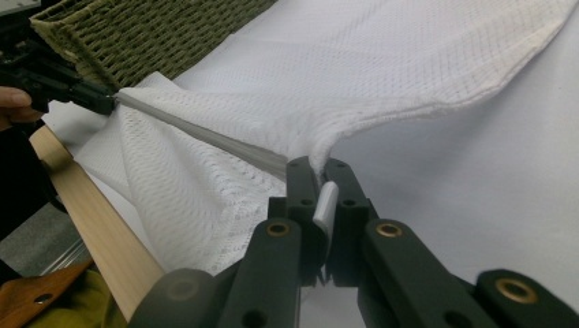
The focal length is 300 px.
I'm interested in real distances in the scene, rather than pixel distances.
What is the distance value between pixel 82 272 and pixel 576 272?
1.375 feet

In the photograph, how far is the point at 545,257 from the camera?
145 millimetres

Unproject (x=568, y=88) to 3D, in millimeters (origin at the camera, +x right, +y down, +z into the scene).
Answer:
(187, -50, 197)

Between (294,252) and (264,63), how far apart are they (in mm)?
340

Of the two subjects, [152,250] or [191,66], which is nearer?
[152,250]

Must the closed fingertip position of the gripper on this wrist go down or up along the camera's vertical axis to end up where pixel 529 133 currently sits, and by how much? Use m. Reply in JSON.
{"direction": "up", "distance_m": 0.026}

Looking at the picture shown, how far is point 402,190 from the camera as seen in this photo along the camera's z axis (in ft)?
0.636

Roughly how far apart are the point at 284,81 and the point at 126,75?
210mm

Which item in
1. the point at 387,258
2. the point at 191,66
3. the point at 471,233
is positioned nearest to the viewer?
the point at 387,258

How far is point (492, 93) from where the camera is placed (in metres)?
0.208

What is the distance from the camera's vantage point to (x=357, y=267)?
8.0 cm

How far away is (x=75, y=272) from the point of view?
0.333 meters

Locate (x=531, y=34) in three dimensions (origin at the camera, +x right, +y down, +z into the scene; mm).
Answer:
(195, -103, 236)

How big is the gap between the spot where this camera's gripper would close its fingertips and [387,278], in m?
0.058

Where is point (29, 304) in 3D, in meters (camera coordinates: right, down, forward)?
(-0.258, 0.139, 0.293)

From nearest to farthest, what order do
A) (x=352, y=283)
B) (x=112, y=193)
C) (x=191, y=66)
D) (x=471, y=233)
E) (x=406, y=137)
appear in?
(x=352, y=283) → (x=471, y=233) → (x=406, y=137) → (x=112, y=193) → (x=191, y=66)

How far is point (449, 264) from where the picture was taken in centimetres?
15.7

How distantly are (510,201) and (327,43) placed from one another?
0.258 m

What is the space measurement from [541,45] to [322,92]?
17.2cm

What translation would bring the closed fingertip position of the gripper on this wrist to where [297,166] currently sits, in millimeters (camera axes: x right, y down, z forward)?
(-6, -6, 1)

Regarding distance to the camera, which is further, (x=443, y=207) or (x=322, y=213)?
(x=443, y=207)

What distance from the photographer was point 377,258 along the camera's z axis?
63 mm

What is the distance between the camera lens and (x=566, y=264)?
14.0 centimetres

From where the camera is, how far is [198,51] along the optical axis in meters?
0.433

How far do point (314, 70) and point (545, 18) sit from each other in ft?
0.655

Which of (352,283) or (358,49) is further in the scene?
(358,49)

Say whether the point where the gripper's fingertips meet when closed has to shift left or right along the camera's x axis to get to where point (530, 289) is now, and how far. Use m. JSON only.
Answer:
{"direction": "right", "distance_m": 0.035}
